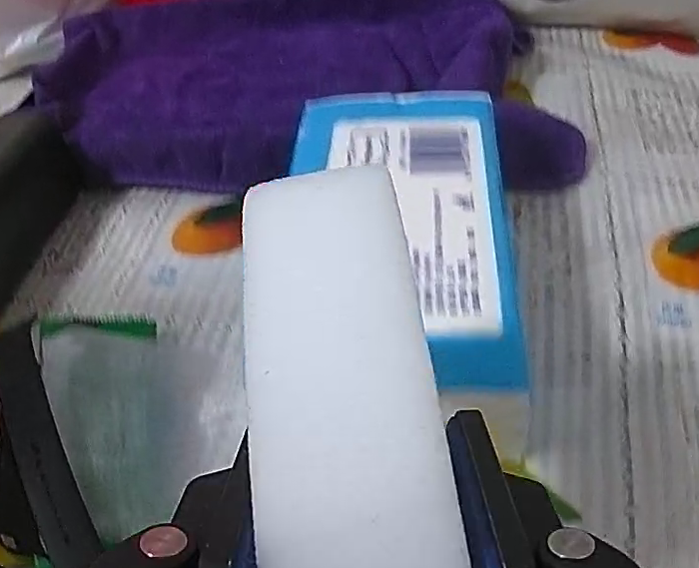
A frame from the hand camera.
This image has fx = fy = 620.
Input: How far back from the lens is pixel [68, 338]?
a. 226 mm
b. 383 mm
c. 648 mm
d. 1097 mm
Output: a.
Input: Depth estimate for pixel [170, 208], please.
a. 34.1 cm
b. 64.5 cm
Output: a.
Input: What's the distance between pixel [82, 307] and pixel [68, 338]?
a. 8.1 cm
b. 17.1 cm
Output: a.
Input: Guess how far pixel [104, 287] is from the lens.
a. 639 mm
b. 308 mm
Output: b.
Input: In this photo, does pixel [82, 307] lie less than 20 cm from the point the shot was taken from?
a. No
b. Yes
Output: a.
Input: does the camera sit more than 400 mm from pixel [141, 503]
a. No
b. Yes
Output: a.
